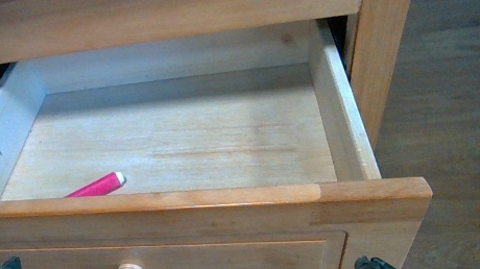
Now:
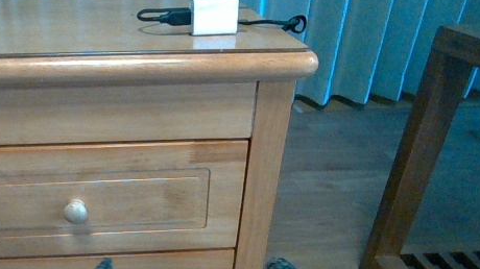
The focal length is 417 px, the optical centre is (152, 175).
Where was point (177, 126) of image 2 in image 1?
[262, 9]
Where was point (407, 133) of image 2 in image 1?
out of view
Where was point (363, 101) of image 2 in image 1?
out of view
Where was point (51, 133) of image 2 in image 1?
[118, 35]
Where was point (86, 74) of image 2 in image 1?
out of view
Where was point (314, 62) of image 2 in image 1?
out of view
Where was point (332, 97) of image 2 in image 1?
out of view
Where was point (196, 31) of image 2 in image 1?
out of view
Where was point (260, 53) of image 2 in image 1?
out of view
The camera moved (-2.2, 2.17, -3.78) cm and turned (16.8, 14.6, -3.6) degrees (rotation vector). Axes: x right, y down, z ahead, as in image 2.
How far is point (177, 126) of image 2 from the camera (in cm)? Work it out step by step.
Same point in image 1: (262, 9)
Lens distortion: small
Corrected for the turn = (262, 9) rotated by (-16.8, -14.6, 3.6) degrees = (155, 146)
Parallax in x = 155 - 177 = -22 px
Pixels from centre = 155 - 152 = 3 px
Depth = (focal length · move right - pixels from centre · move ahead) / parallax = (417 · (-2.2) - 3 · (-3.78)) / (-22) = (-917.4 - (-11.34)) / (-22) = -906.06 / (-22) = 41.2 cm
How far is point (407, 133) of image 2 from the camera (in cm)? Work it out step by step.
Same point in image 1: out of view, so can't triangulate
Estimated depth ≈ 68.0 cm
